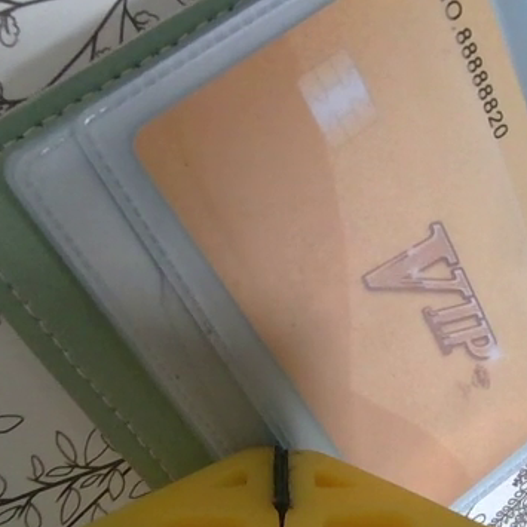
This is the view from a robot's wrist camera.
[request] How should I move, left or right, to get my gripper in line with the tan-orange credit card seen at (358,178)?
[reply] right
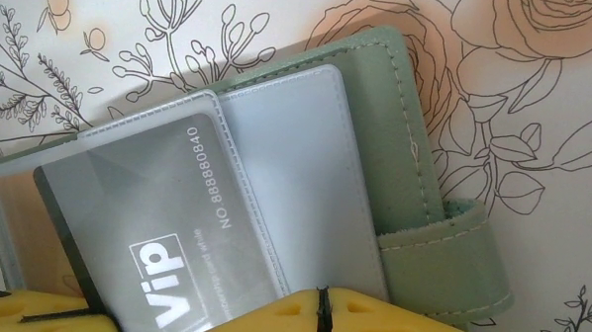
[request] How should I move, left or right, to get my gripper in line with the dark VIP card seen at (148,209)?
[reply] left
